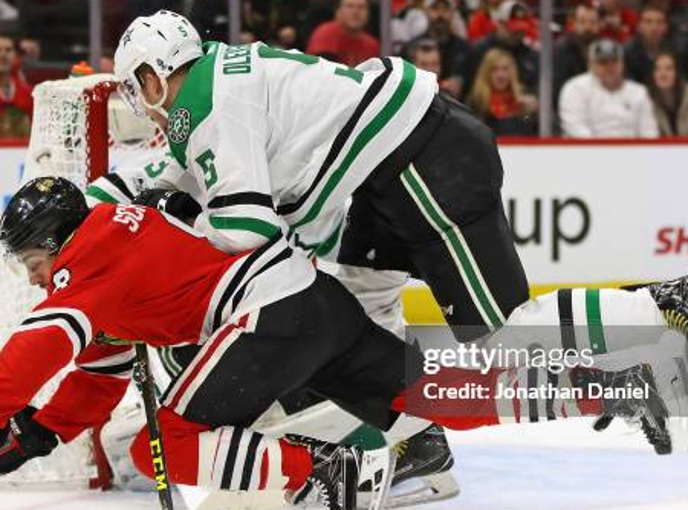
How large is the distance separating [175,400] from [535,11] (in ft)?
30.7

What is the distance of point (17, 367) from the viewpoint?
23.4ft

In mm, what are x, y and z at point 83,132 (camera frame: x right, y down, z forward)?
(-635, -300, 9543)

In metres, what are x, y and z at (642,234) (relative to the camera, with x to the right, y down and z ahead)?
(1.26, -0.09, 16.60)

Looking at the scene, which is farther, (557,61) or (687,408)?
(557,61)

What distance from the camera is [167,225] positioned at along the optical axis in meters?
7.72

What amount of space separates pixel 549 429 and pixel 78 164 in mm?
2226

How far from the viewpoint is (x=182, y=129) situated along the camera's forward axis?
314 inches

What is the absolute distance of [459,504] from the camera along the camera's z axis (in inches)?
355

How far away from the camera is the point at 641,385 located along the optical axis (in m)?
8.22

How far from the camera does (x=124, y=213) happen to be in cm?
762

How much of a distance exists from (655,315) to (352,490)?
910mm

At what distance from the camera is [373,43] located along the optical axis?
16517mm

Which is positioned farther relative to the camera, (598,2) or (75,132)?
(598,2)

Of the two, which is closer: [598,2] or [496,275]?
[496,275]

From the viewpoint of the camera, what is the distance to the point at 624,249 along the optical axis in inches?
653

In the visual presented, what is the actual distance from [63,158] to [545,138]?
698 centimetres

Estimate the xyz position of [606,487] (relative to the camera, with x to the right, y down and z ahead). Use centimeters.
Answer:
(63, 56, 943)

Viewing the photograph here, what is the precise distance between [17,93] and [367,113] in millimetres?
7461

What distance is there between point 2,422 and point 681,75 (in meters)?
10.1

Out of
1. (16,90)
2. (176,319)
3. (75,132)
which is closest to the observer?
(176,319)

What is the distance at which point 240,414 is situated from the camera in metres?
7.65

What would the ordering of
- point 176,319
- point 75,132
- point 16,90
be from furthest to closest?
point 16,90
point 75,132
point 176,319
